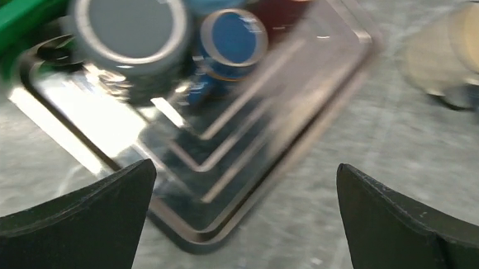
The metal tray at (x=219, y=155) lies ahead of the gripper tips, along the gripper axis, by 4 inches.
Looking down the gripper's axis, the fingertips are behind the mug at (x=234, y=38) by 6 inches.
